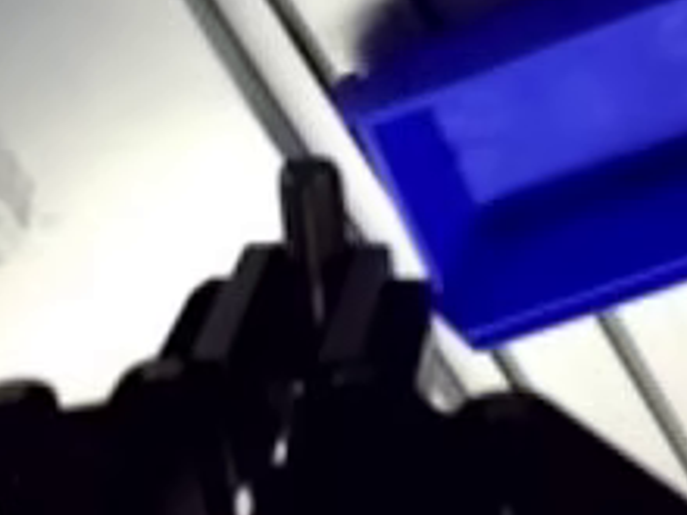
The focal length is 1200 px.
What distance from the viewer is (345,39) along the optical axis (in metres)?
0.474

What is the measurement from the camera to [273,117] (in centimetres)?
48.9

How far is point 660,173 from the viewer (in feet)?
1.546

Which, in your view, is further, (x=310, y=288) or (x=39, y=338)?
(x=39, y=338)

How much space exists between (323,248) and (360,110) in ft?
0.821

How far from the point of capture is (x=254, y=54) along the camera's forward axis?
484 millimetres

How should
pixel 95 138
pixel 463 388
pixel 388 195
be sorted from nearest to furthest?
1. pixel 388 195
2. pixel 95 138
3. pixel 463 388

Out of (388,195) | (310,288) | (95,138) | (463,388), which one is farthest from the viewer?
(463,388)

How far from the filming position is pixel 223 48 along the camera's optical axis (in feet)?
1.569

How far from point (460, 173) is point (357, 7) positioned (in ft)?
0.264

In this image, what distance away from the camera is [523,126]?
477mm

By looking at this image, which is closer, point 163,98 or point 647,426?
point 163,98

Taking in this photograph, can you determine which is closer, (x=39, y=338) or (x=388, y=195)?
(x=388, y=195)

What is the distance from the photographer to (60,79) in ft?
1.601

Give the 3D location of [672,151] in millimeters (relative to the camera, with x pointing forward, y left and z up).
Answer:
(472, -133, 43)

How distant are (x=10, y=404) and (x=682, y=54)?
0.377 meters

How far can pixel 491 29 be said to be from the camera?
43.6cm

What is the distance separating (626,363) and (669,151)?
0.345 feet

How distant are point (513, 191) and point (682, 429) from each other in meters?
0.143

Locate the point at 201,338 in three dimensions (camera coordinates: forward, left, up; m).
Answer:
(0.151, 0.018, -0.010)

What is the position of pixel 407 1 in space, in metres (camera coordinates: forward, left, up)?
(0.462, -0.024, 0.100)

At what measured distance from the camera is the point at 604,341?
1.696 feet

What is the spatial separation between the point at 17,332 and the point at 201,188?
0.403ft
